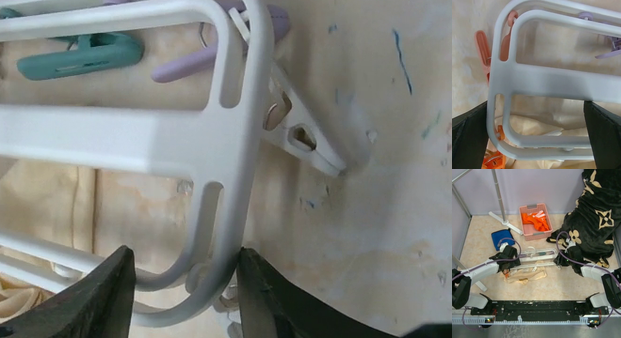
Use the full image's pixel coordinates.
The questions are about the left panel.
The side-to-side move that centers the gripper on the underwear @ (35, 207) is 0.088 m left.
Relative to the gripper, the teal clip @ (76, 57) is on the left.
